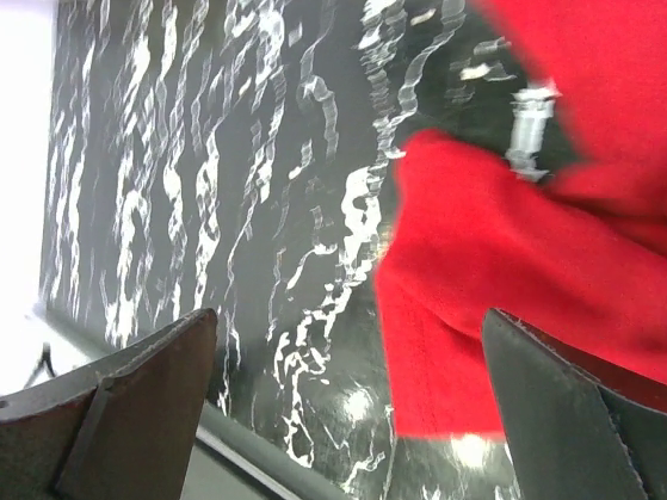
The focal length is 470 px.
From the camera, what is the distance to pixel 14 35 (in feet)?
2.02

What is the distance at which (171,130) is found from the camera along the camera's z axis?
1.407 ft

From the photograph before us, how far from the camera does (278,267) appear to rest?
0.33 metres

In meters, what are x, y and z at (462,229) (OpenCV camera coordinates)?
(0.061, -0.010, 0.220)

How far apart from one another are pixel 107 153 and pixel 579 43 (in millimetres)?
475

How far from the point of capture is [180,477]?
12.0cm

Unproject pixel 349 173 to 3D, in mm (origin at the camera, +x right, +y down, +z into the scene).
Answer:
(10, -47, 293)

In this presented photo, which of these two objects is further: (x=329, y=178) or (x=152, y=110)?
(x=152, y=110)

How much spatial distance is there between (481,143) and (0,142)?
0.65 meters

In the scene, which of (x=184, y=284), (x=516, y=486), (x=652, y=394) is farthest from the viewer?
(x=184, y=284)

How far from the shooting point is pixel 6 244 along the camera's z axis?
2.136 feet

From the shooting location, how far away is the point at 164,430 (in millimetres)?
110

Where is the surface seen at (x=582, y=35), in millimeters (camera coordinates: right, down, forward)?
(97, -84, 178)

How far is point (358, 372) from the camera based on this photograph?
286mm

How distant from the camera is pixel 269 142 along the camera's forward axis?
34.2 centimetres

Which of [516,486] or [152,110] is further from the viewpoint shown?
[152,110]

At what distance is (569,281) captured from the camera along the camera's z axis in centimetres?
17.6

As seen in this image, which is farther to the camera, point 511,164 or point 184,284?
point 184,284

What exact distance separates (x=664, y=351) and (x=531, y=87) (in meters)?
0.13

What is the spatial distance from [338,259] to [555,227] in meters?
0.15

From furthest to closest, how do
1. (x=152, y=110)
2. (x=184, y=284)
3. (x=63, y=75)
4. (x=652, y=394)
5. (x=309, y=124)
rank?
(x=63, y=75) > (x=152, y=110) > (x=184, y=284) > (x=309, y=124) > (x=652, y=394)

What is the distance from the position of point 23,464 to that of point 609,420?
0.09m
